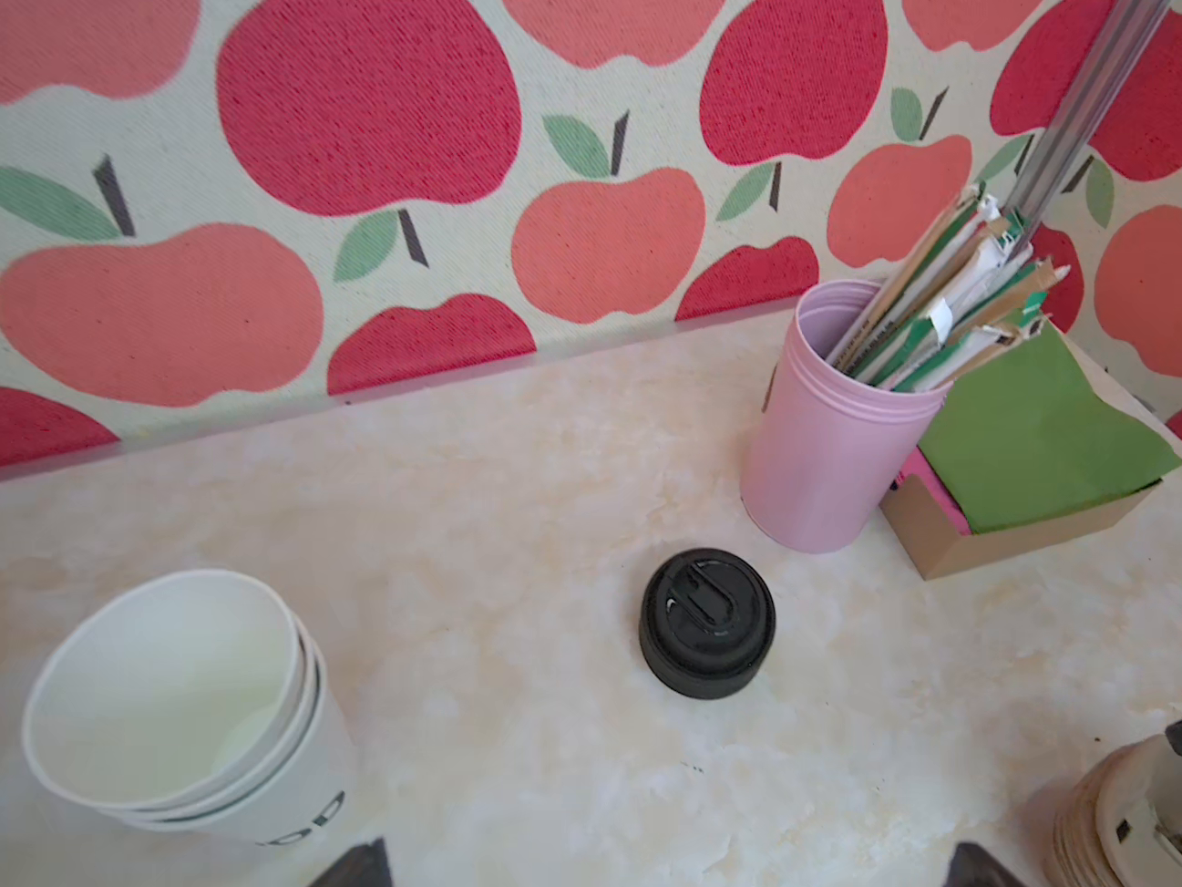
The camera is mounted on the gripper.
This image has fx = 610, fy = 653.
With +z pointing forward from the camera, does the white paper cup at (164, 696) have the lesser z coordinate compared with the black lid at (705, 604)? yes
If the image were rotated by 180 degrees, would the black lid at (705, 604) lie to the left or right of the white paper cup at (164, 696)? left
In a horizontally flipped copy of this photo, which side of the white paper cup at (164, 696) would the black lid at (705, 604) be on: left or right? left
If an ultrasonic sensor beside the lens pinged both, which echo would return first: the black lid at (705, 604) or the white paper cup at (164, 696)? the white paper cup
